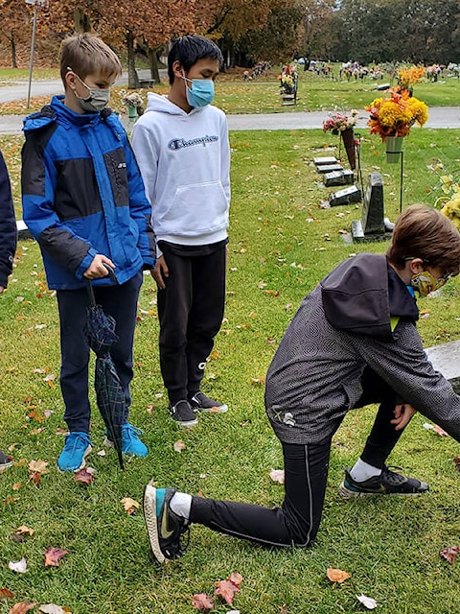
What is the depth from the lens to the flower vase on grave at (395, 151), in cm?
1049.2
